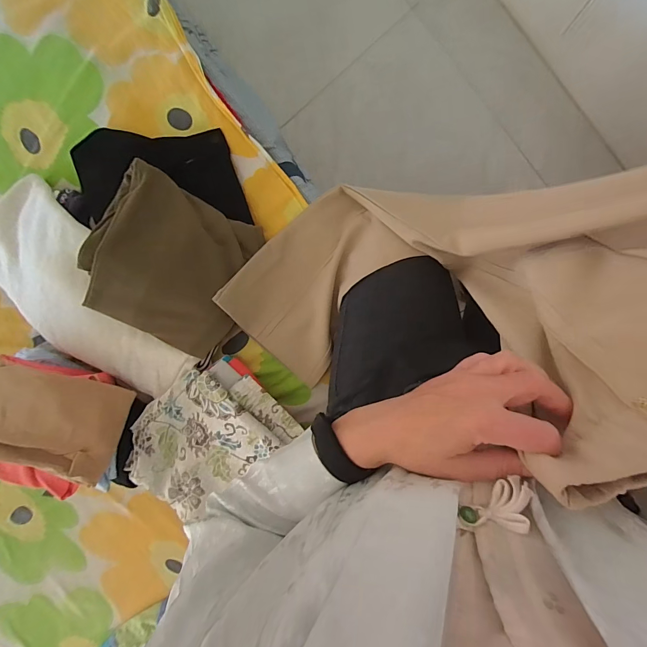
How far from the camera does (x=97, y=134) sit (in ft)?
2.019

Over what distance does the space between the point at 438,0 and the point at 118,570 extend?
178.1cm

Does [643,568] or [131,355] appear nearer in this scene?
[643,568]

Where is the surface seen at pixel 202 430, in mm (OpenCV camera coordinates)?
(-220, 195, 630)

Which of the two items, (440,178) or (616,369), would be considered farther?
(440,178)

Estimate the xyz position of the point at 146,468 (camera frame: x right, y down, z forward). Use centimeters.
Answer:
(-32.1, 26.3, 62.9)

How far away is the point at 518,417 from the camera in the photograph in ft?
0.759

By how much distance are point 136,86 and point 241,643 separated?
79.6 centimetres

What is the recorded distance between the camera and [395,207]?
0.529 m

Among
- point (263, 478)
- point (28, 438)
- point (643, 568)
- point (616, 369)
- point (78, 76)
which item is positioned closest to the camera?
point (643, 568)

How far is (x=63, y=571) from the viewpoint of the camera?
2.574 feet

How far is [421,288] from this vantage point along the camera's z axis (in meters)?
0.522

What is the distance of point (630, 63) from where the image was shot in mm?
811

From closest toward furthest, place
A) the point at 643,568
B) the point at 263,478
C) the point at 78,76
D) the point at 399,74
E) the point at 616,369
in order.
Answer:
the point at 643,568 < the point at 616,369 < the point at 263,478 < the point at 78,76 < the point at 399,74

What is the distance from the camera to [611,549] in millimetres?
196

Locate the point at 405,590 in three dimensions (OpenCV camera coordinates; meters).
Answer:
(0.044, 0.142, 0.185)

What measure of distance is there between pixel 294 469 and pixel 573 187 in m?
0.447

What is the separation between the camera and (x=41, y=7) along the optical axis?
60.8cm

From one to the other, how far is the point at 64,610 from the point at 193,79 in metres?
1.186

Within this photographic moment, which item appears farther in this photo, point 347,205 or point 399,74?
point 399,74

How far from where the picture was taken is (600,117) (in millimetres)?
960

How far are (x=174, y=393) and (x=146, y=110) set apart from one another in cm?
50.9

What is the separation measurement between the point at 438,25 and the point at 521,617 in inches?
55.48
